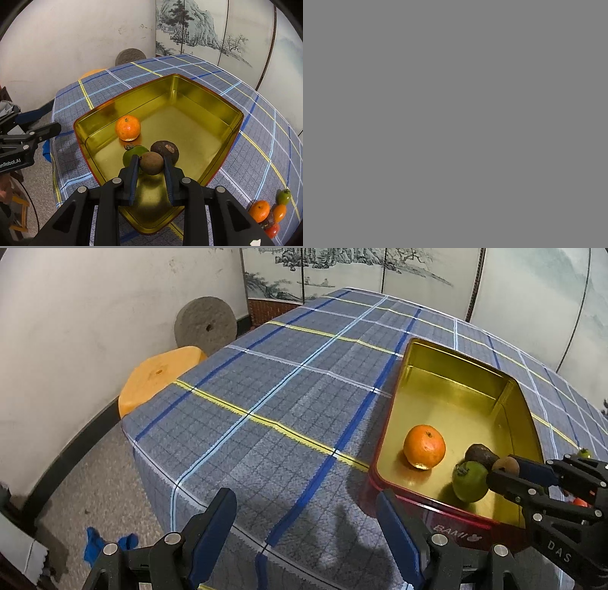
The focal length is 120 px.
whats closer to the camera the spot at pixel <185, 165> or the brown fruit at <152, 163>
The brown fruit at <152, 163>
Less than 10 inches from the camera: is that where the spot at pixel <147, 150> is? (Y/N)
Y
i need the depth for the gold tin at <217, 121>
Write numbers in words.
Eight inches
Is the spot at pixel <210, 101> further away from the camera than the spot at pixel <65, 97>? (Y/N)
N
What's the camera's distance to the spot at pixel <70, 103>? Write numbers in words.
Ten inches
